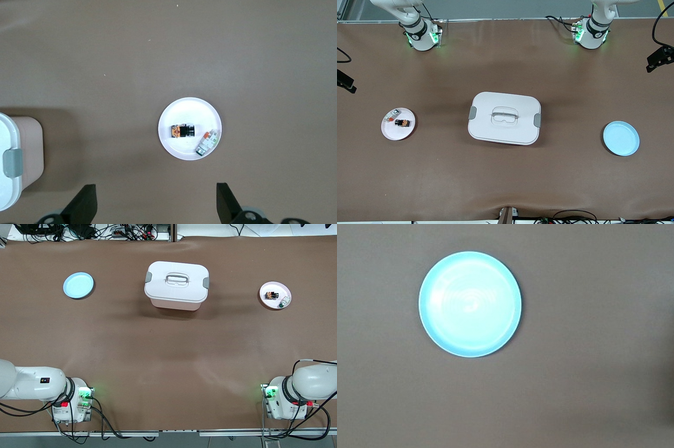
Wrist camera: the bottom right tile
**Set the gripper width for the light blue plate at <471, 304>: how wide is it (centimetres)?**
Maybe 18.3 cm.

